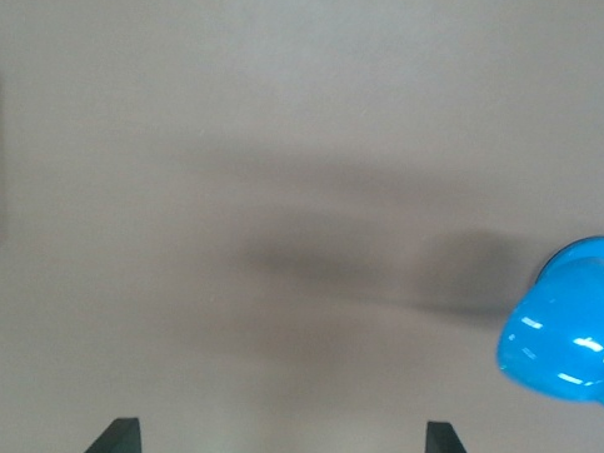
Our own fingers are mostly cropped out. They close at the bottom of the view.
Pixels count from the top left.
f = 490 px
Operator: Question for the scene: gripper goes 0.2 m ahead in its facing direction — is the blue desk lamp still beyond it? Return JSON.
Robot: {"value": false}
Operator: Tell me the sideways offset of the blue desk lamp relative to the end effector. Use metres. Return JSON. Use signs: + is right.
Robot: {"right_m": 0.192}
